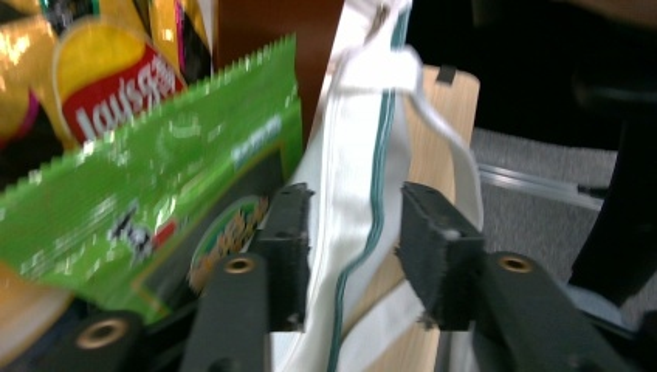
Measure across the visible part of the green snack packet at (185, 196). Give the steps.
Real size ≈ 11.7 cm
Endpoints: (33, 280), (300, 135)
Size in pixels = sqrt((300 - 33)^2 + (280 - 135)^2) = 304 px
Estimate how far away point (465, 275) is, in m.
0.074
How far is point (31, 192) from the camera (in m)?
0.089
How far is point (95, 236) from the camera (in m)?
0.101
